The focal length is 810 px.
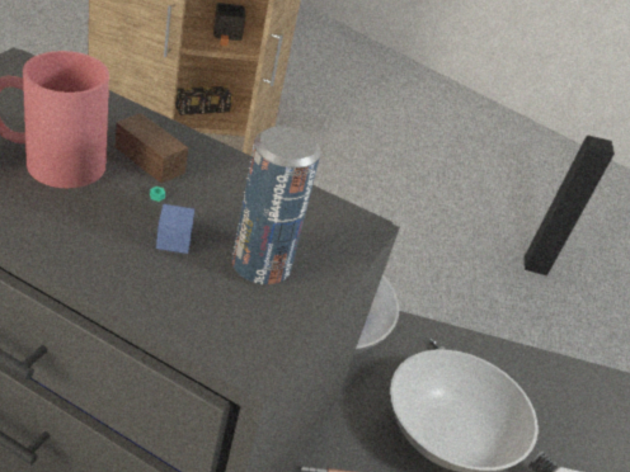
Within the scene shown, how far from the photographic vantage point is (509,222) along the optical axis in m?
2.73

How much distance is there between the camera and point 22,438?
80.0cm

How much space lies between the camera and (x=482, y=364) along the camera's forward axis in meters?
1.01

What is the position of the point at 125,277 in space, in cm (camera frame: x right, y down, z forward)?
(-16.1, 3.5, 67.5)

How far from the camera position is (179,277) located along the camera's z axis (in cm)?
68.9

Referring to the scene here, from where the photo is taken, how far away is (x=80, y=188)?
2.468 ft

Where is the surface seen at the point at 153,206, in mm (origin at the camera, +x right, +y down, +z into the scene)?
(-153, -28, 754)

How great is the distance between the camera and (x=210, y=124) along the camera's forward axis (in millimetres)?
2792

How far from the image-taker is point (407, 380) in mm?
984

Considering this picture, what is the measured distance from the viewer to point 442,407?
99.9 cm

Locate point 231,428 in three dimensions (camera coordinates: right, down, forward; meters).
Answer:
(-0.070, 0.162, 0.674)

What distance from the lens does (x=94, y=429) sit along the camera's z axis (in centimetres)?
72.5
